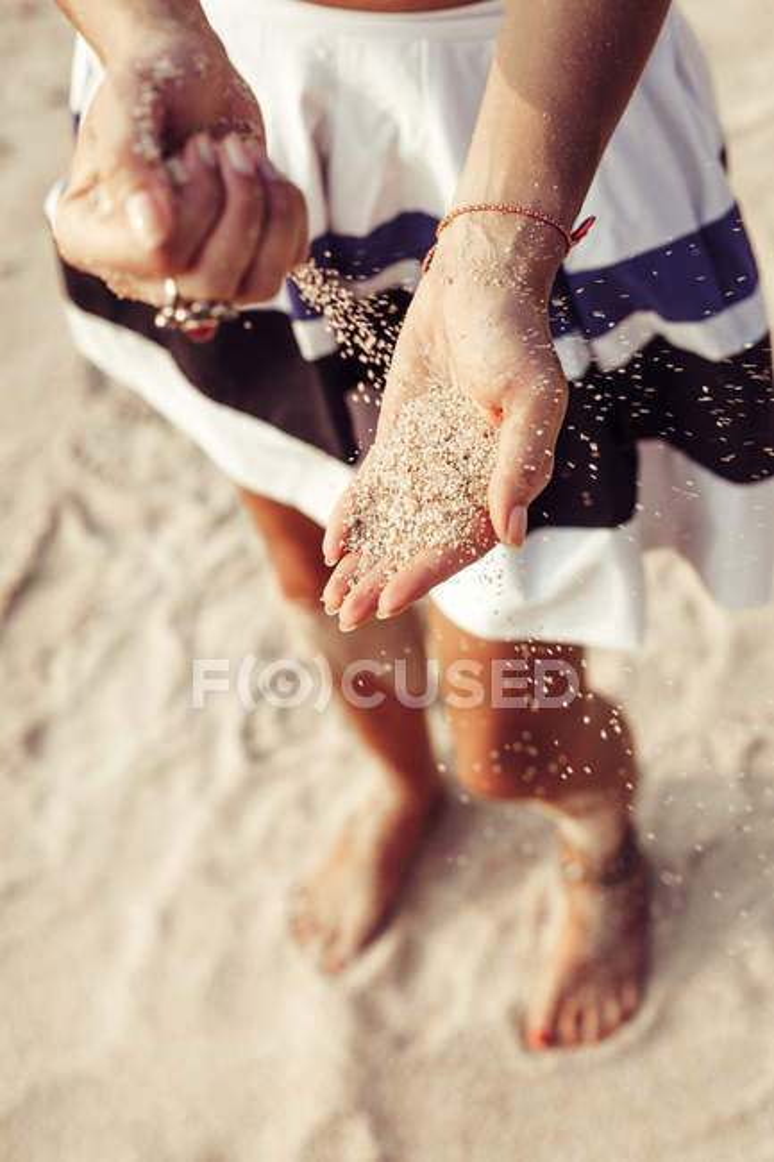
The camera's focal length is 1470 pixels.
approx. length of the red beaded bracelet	7.0 centimetres
